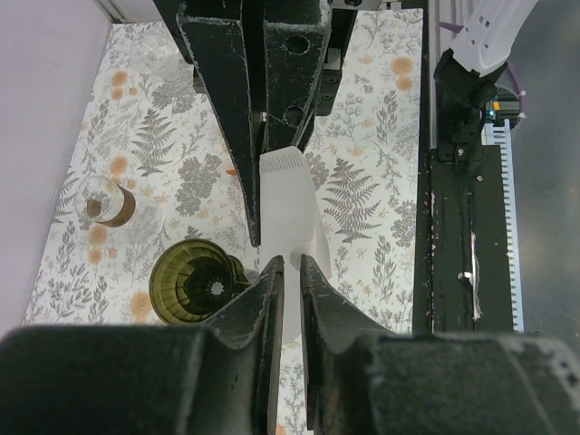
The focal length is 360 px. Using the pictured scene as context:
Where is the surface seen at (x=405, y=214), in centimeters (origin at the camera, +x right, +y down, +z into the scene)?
(18.4, -0.7, 59.3)

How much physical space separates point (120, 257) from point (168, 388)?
0.714 meters

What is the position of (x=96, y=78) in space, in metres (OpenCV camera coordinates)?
(-0.453, -0.319, 0.801)

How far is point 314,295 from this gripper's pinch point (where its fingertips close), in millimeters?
51

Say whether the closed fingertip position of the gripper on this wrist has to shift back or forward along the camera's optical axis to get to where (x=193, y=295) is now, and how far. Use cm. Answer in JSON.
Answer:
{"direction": "forward", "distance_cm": 31.5}

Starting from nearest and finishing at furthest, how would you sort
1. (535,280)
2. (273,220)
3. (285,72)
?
(285,72) → (273,220) → (535,280)

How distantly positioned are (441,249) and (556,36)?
447mm

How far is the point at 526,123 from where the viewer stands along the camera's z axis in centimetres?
59.6

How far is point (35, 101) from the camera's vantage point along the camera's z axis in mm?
681

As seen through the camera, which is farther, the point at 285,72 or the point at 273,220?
the point at 273,220

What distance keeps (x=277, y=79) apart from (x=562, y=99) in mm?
671

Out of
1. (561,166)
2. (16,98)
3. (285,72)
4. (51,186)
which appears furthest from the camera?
(51,186)

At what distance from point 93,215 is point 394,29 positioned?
0.652 meters

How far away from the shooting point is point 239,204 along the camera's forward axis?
653 millimetres

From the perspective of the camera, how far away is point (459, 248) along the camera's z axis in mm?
560

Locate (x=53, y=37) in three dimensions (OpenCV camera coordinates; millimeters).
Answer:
(-490, -367, 713)

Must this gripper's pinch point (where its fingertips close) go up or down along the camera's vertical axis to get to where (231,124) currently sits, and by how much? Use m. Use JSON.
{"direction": "up", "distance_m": 0.059}

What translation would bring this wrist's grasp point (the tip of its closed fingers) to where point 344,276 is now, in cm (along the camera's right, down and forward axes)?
(8.3, 7.6, 43.5)

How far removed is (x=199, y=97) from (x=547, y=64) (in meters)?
0.653

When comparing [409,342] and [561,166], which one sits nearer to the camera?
[409,342]

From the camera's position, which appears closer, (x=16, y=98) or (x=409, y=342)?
(x=409, y=342)

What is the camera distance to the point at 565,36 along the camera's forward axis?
2.056ft

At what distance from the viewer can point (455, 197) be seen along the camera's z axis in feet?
1.912

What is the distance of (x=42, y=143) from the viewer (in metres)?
0.697

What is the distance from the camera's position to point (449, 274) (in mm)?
553

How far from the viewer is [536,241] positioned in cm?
54.4

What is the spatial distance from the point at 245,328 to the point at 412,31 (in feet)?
2.496
